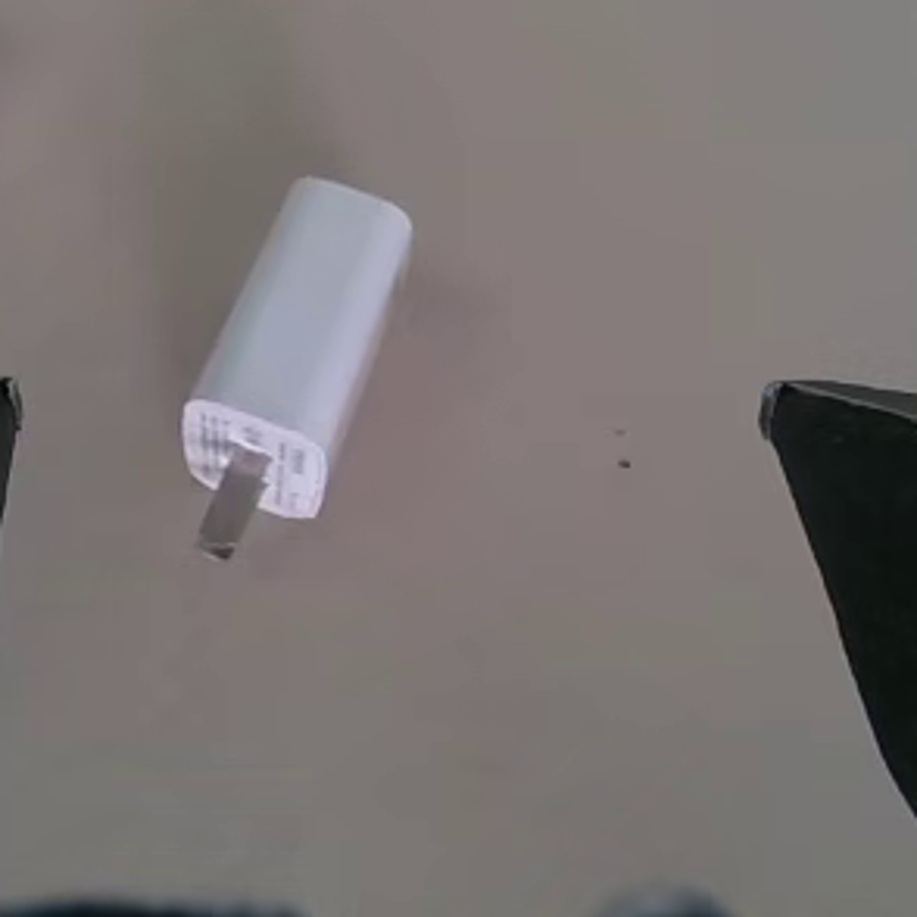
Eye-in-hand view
Locate the white charger in 3D relative to the camera. Output x, y, z in m, where the axes are x right, y down, z forward.
Answer:
(-0.003, 0.017, 0.188)
